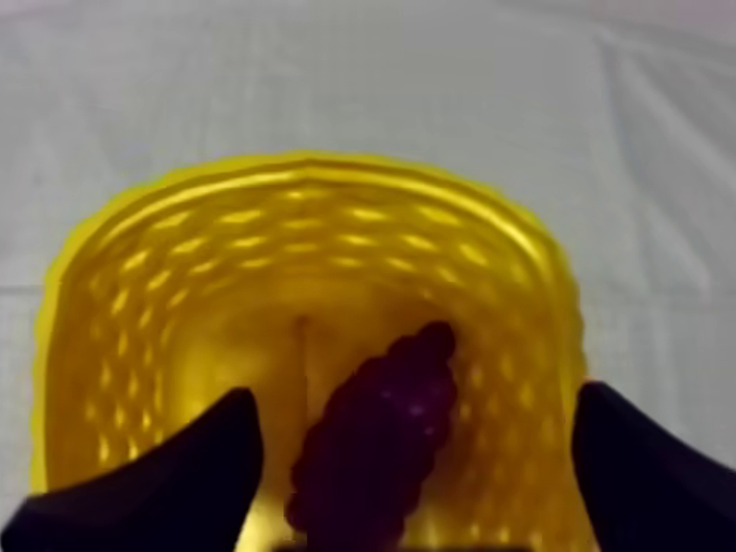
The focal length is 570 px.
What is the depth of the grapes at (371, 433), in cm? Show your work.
True size ≈ 4.9 cm
Opposite edges: (323, 411), (435, 464)
Size in pixels = √((435 − 323)² + (464 − 411)²) = 124 px
Depth = focal length × true size / size in pixels = 570 × 4.9 / 124 = 22.5 cm
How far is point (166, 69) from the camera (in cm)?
29.3
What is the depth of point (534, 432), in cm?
20.9
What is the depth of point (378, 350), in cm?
27.1
